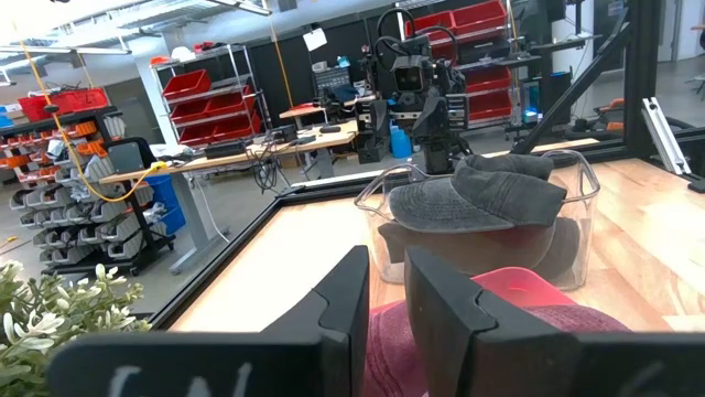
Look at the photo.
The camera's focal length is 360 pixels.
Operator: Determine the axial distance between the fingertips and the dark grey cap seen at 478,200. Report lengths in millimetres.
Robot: ~252 millimetres
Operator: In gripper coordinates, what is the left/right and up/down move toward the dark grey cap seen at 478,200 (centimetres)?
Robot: 11.6 centimetres right, then 6.9 centimetres down
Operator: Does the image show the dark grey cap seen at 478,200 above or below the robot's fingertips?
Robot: above
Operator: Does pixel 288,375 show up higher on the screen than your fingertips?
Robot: no
